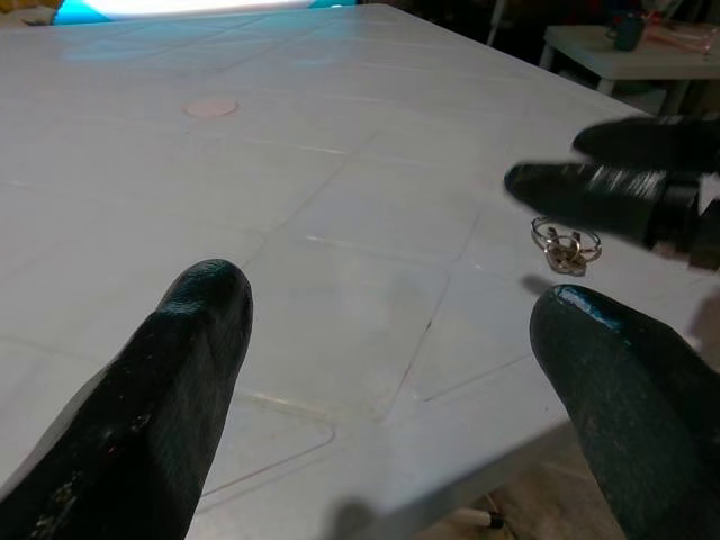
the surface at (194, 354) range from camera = 6.9cm
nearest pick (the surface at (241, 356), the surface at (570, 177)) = the surface at (241, 356)
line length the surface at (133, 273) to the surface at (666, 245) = 26.1cm
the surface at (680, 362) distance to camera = 6.8cm
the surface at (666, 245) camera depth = 16.7cm
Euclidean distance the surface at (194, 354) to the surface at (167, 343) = 0.4cm
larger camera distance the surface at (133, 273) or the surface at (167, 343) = the surface at (133, 273)
